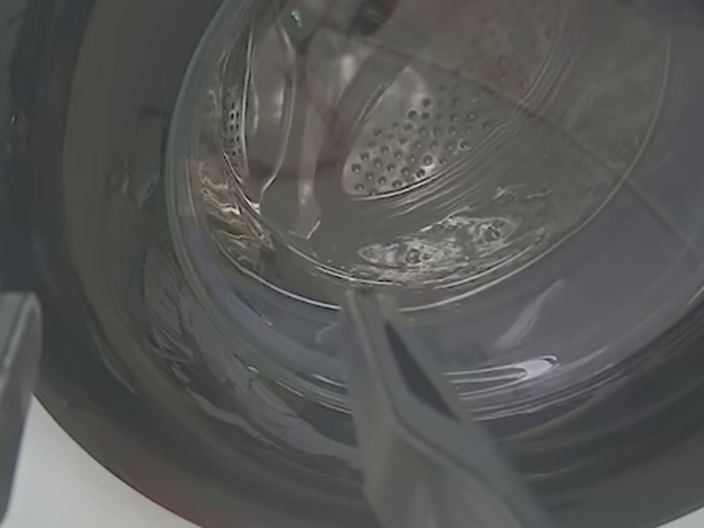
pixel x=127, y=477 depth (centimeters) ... 44
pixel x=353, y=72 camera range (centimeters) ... 42
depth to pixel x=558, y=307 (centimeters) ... 50
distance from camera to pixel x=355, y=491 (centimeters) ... 47
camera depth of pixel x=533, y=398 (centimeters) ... 49
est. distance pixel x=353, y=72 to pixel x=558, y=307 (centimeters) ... 20
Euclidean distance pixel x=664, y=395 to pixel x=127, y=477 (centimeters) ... 31
